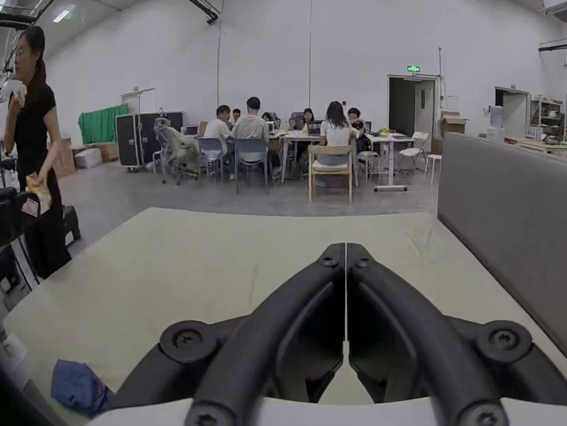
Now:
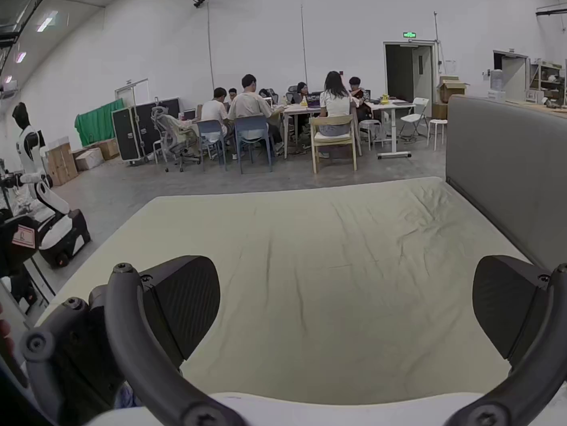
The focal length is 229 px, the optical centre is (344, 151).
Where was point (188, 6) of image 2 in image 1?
[201, 22]
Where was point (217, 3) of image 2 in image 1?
[229, 22]
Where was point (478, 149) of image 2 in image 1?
[469, 188]
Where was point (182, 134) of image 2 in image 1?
[182, 148]
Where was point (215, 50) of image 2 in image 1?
[222, 69]
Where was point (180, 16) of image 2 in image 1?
[192, 30]
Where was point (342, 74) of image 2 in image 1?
[345, 104]
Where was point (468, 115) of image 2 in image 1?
[461, 154]
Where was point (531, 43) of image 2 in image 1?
[533, 79]
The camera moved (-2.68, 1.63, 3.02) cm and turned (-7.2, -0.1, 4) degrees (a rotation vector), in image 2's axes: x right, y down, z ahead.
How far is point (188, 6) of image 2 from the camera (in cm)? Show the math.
Same point in image 1: (201, 22)
Lens distortion: too large to triangulate
Depth ≈ 462.4 cm
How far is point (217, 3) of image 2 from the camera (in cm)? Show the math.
Same point in image 1: (229, 22)
Lens distortion: too large to triangulate
Depth ≈ 474.9 cm
